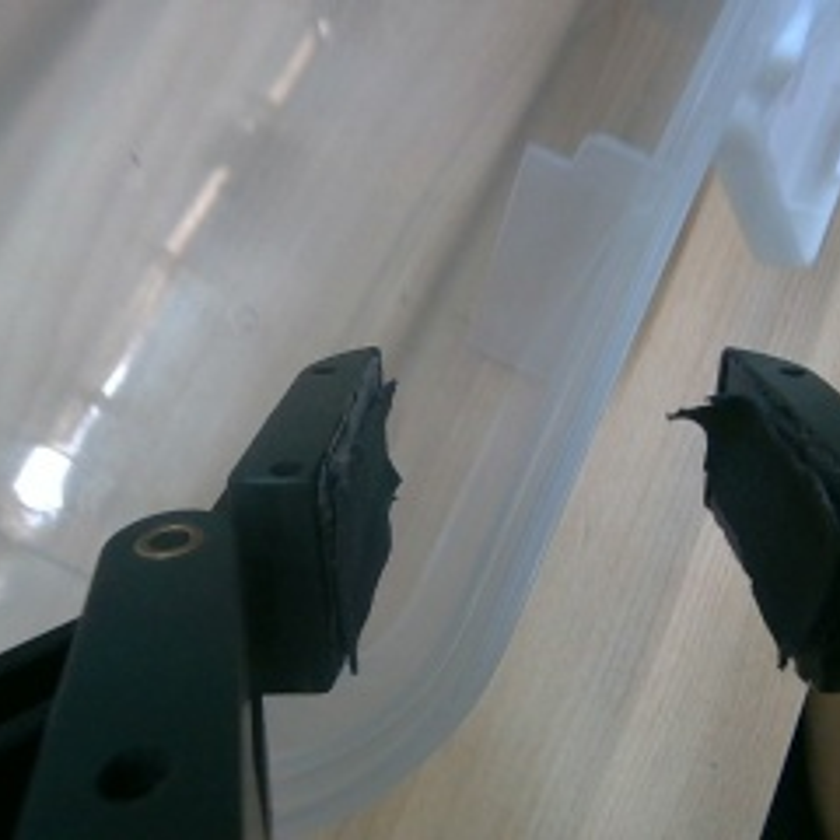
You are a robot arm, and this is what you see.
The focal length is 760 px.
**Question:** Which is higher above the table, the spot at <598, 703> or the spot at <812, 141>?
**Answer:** the spot at <812, 141>

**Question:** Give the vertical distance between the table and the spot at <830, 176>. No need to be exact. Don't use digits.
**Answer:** five centimetres

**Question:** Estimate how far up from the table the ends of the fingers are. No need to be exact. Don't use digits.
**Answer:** eight centimetres

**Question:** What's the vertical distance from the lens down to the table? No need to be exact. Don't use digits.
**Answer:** nineteen centimetres

